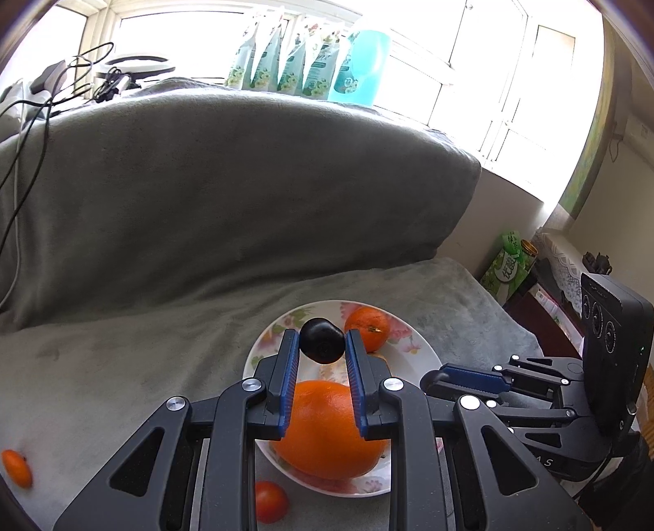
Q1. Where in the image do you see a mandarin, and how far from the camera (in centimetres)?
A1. (367, 327), 20.8cm

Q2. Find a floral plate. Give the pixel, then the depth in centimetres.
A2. (420, 362), 21.8cm

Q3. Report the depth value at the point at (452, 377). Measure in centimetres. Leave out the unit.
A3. 16.1

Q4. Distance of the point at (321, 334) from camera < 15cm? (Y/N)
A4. Y.

